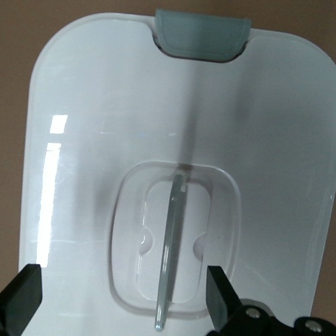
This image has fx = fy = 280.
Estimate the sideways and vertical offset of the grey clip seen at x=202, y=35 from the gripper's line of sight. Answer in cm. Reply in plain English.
The offset is 5.4 cm right and 15.4 cm up.
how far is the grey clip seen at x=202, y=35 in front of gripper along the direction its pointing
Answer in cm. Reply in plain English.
Something like 5.3 cm.
